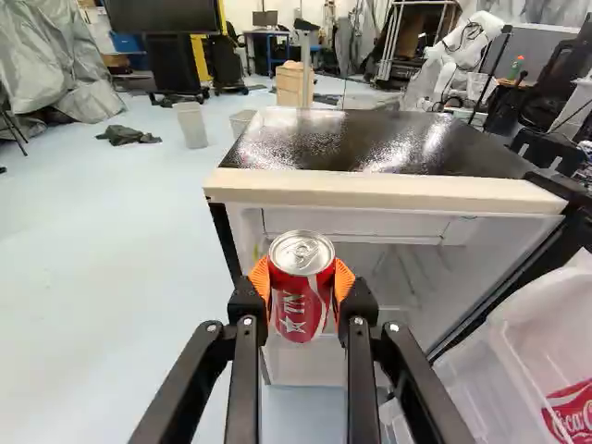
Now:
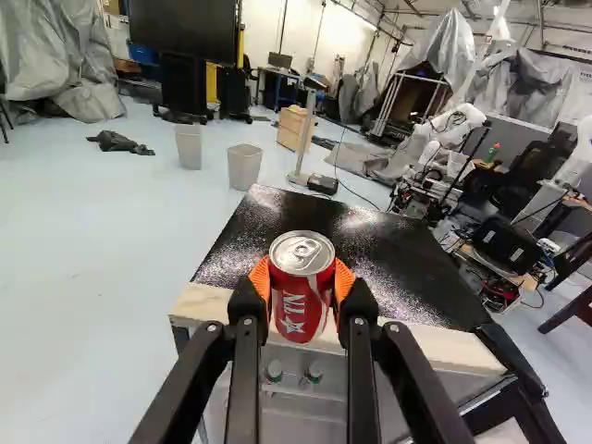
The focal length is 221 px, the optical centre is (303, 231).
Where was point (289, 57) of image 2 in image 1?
[275, 12]
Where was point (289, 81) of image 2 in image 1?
[279, 40]
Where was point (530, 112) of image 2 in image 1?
[553, 15]
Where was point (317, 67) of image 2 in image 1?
[306, 17]
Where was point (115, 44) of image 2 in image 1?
[98, 40]
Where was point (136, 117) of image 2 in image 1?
[136, 109]
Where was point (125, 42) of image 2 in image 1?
[107, 35]
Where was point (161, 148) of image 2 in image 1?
[166, 134]
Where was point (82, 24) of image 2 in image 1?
[63, 23]
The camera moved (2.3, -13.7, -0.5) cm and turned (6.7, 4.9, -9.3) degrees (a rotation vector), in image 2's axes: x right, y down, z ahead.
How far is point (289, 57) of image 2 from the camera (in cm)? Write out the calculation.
Match in image 1: (275, 12)
Lens distortion: small
Corrected for the turn = (275, 12) rotated by (-6.7, -4.9, 9.3) degrees = (290, 54)
Disparity in y = 54 - 57 = -3 px, too small to triangulate
Depth ≈ 552.6 cm
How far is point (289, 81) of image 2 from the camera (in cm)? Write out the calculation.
Match in image 1: (279, 40)
Lens distortion: small
Corrected for the turn = (279, 40) rotated by (-6.7, -4.9, 9.3) degrees = (290, 77)
Disparity in y = 77 - 81 = -4 px, too small to triangulate
Depth ≈ 604.0 cm
